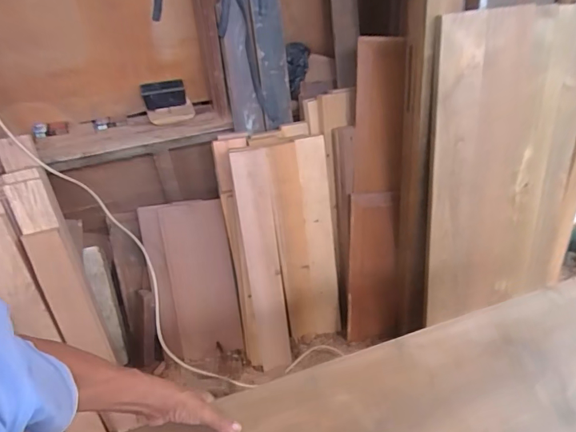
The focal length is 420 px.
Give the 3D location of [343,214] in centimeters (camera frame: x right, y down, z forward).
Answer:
(19.7, -0.3, 146.7)

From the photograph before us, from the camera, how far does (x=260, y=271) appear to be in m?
1.43

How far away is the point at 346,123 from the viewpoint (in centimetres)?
140.2

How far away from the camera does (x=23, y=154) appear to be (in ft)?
4.27

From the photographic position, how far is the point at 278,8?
1293 millimetres

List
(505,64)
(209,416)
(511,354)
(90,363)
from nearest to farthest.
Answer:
(90,363)
(209,416)
(511,354)
(505,64)

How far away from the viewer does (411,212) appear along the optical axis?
1.34 metres

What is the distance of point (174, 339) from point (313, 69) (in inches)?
43.30

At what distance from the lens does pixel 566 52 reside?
1174 mm

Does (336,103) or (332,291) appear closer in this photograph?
(336,103)

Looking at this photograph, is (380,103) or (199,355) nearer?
(380,103)

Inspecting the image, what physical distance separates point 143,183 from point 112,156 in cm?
22.8

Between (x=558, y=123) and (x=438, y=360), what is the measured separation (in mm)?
984

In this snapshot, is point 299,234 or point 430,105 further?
point 299,234

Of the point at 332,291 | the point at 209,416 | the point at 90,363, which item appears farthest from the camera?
the point at 332,291

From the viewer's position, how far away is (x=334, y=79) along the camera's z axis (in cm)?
148.0

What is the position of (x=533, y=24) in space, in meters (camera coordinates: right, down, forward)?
(0.656, -0.510, 1.114)

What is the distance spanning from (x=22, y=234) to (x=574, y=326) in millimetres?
1345

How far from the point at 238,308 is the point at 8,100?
977 millimetres

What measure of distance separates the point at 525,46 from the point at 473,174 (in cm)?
36.7

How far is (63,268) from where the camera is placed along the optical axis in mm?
1237

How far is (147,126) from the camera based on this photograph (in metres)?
1.43

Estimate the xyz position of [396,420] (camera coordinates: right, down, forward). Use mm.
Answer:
(173, 326, 645)
